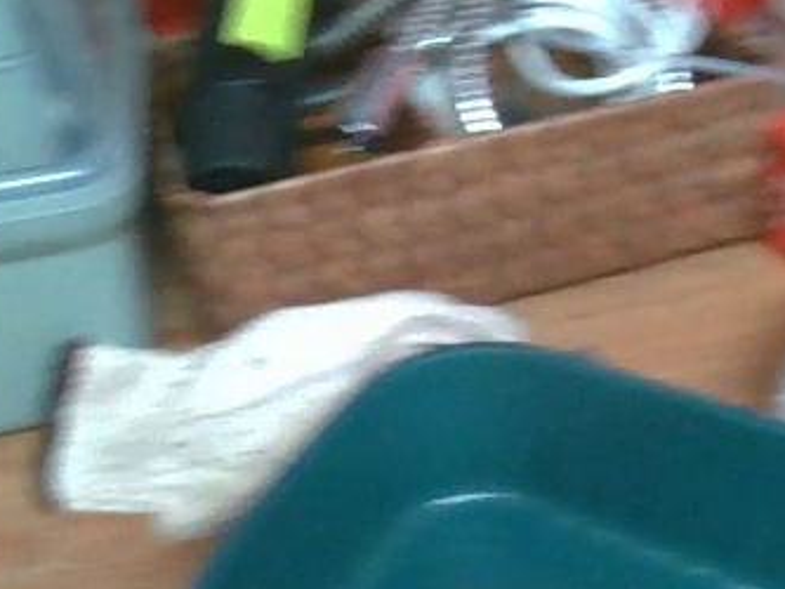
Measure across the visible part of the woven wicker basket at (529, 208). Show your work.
True span ≈ 27.1 cm
Opposite edges: (156, 184), (763, 221)
Span in the image = √((763 - 156)² + (221 - 184)²) = 608 px
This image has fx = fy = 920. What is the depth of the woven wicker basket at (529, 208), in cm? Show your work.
Distance = focal length · true span / span in the image = 920 · 27.1 / 608 = 41.0 cm
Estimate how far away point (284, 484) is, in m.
0.27
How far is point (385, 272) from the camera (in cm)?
38.0
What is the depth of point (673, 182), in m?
0.40
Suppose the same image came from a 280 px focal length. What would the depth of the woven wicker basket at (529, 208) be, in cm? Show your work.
Distance = focal length · true span / span in the image = 280 · 27.1 / 608 = 12.5 cm
